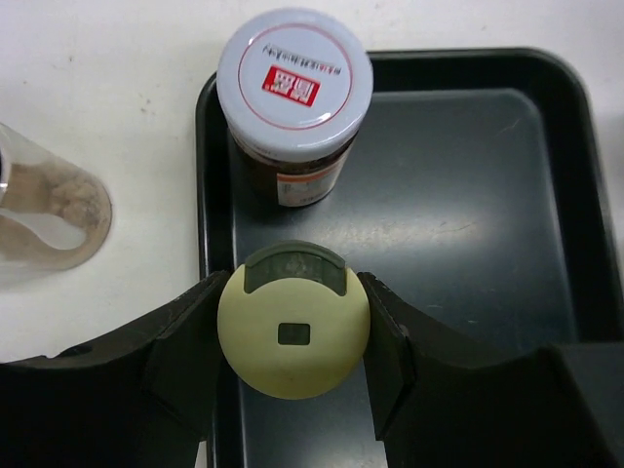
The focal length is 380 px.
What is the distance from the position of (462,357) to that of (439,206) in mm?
191

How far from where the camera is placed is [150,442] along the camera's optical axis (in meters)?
0.078

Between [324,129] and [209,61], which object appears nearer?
[324,129]

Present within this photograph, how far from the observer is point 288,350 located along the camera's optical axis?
0.372 ft

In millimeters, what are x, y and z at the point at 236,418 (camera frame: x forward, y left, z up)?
(215, 39, -102)

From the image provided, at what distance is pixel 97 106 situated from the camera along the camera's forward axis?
0.788 ft

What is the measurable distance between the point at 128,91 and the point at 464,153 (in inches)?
8.75

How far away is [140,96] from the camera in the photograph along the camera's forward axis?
243 millimetres

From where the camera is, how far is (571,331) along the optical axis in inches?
9.31

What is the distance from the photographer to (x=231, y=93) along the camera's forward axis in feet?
0.477

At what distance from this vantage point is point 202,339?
11.3 cm

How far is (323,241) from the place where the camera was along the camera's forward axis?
0.236 meters

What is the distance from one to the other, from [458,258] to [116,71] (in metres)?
0.251

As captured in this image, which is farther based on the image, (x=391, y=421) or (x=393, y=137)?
(x=393, y=137)

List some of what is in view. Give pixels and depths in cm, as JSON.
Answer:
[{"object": "black tray", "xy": [468, 245], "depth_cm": 24.0}, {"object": "lilac-lidded jar", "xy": [293, 82], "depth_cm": 14.7}]

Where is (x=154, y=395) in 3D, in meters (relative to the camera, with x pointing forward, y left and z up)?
(0.080, 0.032, -0.033)
